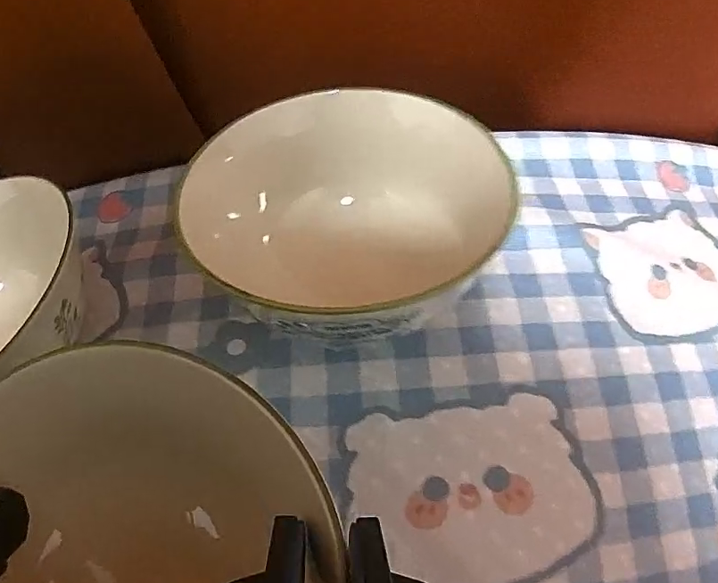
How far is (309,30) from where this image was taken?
26.0cm

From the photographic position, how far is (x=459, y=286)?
168 millimetres

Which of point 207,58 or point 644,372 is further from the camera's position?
point 207,58

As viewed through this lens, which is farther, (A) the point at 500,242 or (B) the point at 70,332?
(B) the point at 70,332

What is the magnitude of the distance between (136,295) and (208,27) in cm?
14.2

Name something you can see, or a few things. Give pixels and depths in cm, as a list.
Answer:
- blue-and-white checked tablecloth (682,410): 20.8 cm
- white plate (120,446): 13.3 cm

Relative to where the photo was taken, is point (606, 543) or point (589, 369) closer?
point (606, 543)

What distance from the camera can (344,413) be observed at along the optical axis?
0.708 feet

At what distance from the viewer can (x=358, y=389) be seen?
22.2 cm

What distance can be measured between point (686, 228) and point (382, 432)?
0.214m

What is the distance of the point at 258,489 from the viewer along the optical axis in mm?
122

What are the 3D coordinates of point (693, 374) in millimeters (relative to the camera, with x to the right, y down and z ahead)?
(155, 31, 219)

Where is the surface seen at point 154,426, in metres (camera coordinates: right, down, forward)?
(-0.053, 0.034, 0.131)

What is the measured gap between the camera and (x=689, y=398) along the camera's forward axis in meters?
0.211

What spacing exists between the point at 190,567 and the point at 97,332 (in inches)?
6.15

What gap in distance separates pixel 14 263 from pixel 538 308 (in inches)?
9.76

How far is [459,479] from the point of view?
0.196 m

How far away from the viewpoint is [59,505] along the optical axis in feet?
0.427
